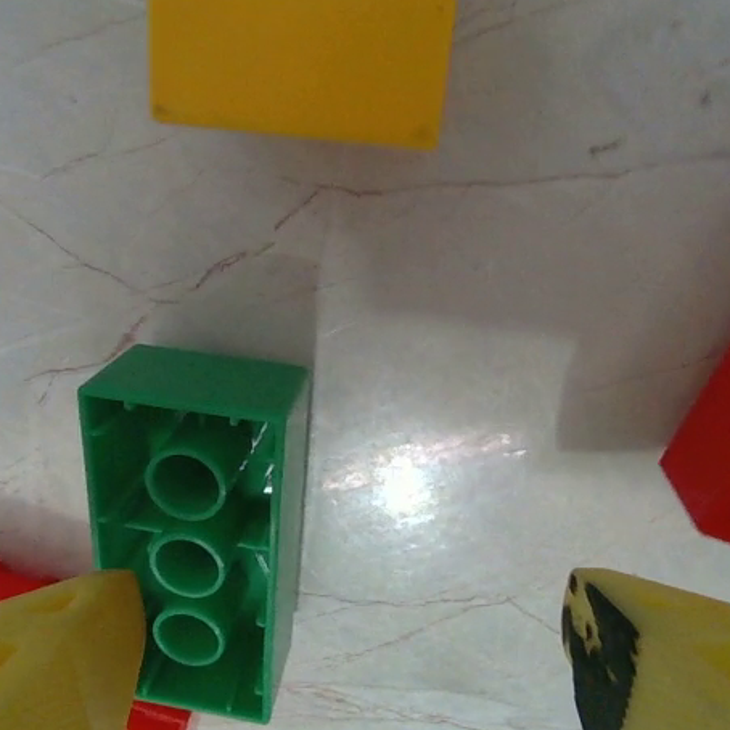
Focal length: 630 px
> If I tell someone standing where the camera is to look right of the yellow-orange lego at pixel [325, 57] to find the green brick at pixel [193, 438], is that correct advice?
No
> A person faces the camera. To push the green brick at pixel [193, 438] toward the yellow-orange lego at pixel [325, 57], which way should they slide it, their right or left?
Left
